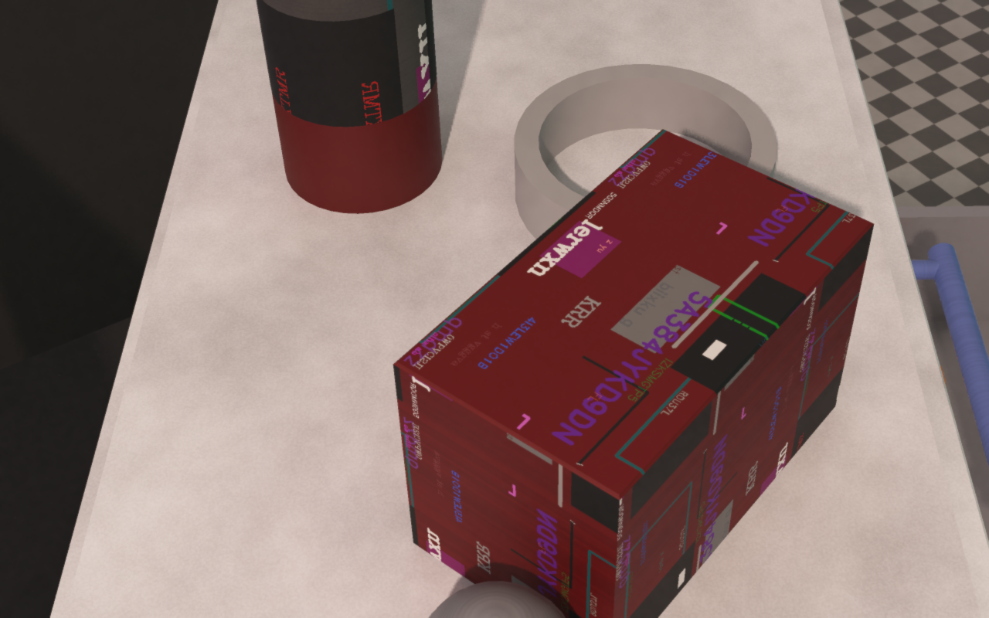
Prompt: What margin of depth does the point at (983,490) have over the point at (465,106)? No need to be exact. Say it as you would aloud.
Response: Eleven centimetres.

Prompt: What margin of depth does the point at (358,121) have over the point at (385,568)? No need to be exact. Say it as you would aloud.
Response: Eight centimetres.

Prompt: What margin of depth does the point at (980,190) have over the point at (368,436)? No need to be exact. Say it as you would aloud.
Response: One hundred ninety-four centimetres.

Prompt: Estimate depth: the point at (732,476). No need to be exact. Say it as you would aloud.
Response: Forty centimetres.

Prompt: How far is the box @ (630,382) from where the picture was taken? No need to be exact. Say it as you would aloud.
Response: Thirty-six centimetres.

